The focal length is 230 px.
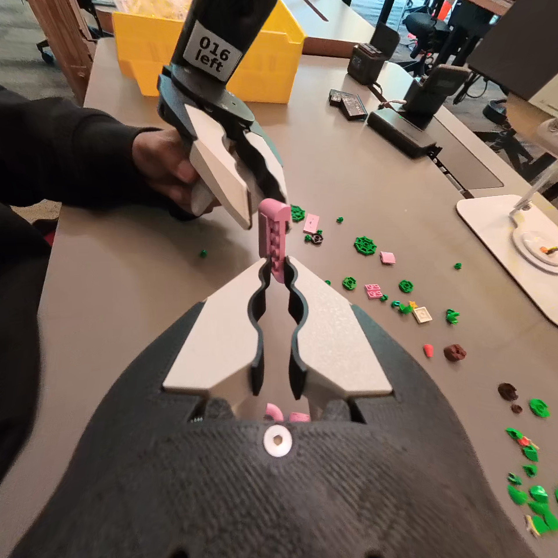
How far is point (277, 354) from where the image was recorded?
22.2 centimetres

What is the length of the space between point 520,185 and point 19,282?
2.454ft

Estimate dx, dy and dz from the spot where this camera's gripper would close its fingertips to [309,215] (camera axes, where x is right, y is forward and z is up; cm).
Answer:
(4.2, 16.5, 7.1)

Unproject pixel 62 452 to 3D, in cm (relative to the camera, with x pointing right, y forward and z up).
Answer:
(-15.4, 16.7, -12.4)

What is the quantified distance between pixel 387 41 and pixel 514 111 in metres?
0.441

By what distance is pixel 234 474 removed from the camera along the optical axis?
0.147 feet

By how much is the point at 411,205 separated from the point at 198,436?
41.3 centimetres

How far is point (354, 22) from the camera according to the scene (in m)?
0.743

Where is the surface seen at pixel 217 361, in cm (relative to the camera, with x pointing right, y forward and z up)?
(-1.9, 7.1, -2.5)

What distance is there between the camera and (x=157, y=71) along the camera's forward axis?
1.243ft

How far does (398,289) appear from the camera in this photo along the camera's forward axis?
0.281m

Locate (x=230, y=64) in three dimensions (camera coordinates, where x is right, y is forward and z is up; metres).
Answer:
(-0.042, 0.199, 0.183)

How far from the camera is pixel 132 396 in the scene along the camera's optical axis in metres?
0.062

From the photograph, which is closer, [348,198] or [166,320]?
[166,320]

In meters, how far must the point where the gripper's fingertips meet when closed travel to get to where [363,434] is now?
0.114

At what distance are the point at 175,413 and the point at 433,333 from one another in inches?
11.06

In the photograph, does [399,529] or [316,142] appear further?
[316,142]

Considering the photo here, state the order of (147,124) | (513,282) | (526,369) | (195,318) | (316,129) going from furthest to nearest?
(316,129) > (147,124) > (513,282) > (526,369) > (195,318)

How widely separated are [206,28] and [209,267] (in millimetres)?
194

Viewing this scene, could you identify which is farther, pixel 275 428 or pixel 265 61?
pixel 265 61

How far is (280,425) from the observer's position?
53 mm

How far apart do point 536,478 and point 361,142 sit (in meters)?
0.489

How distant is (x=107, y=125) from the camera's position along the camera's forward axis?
0.242m

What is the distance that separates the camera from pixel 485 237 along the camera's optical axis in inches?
13.58

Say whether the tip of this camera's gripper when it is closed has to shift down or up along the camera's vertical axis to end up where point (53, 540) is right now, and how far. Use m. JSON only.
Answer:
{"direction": "down", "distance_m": 0.059}

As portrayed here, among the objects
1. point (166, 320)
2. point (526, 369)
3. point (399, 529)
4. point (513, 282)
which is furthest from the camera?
point (513, 282)

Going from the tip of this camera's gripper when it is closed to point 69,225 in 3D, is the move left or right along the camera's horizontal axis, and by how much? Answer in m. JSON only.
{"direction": "left", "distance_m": 0.233}
